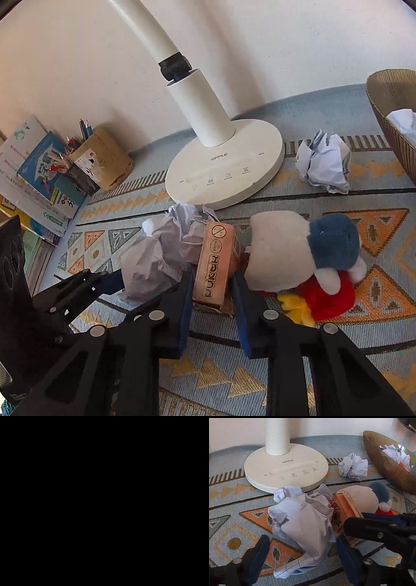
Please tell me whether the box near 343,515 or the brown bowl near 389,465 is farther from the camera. brown bowl
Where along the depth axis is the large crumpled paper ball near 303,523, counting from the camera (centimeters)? 9.2
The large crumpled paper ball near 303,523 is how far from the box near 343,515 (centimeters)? 5.4
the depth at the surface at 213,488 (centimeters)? 16.2
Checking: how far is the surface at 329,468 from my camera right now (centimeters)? 24.4
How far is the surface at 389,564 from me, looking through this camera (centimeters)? 13.0
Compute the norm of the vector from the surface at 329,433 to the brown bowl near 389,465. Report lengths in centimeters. 19.1
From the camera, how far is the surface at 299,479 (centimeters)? 18.2
